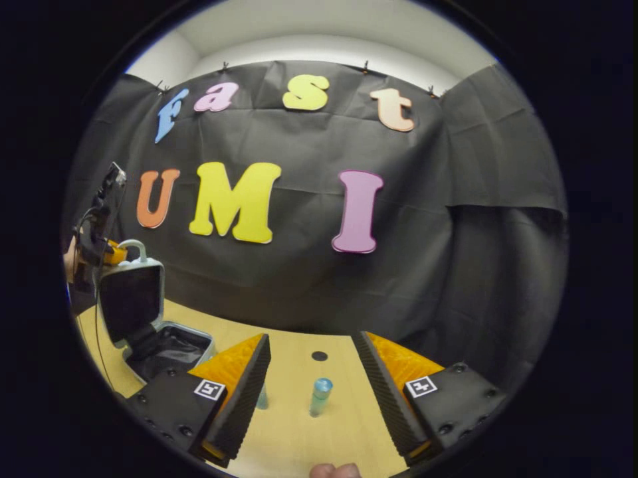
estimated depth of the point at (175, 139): 0.706 meters
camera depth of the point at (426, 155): 0.770 meters
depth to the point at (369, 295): 0.792 meters
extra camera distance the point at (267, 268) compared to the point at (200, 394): 0.713 meters
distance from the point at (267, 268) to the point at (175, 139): 0.772 meters
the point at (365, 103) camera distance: 0.729 meters
